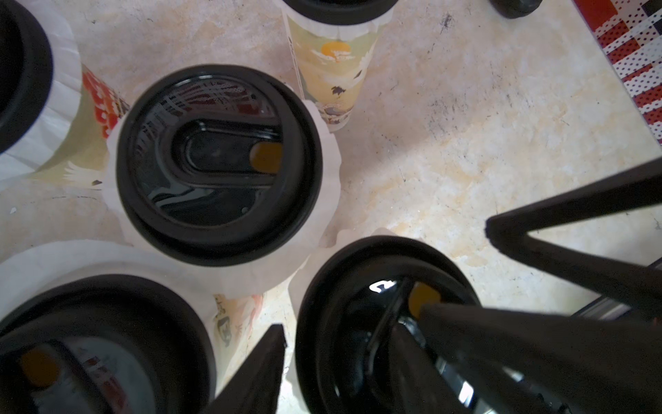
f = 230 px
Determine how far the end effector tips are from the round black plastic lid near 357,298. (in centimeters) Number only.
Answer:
2
